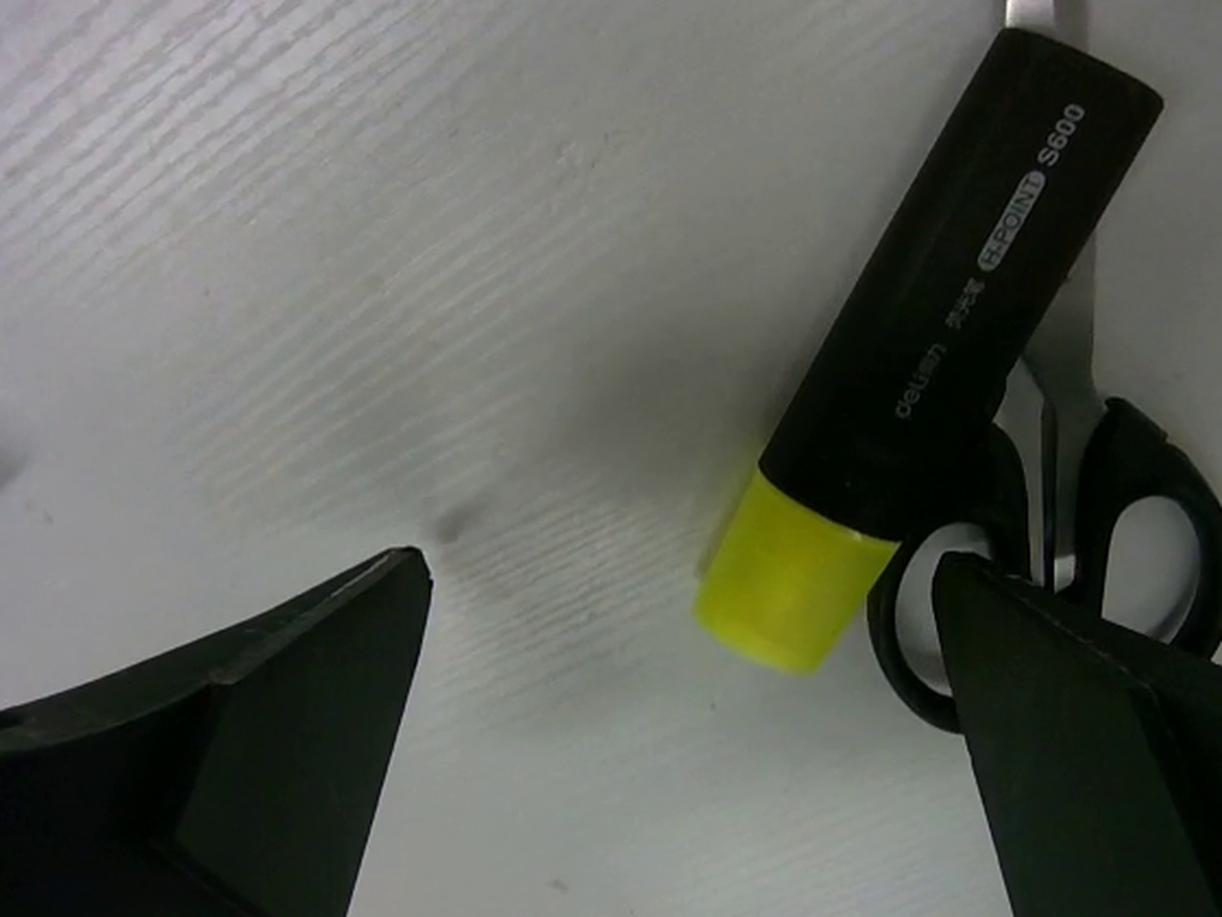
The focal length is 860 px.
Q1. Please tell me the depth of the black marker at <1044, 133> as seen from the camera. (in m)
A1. about 0.111 m

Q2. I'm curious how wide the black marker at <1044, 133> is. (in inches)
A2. about 1.1 in

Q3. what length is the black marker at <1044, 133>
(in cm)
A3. about 10.3 cm

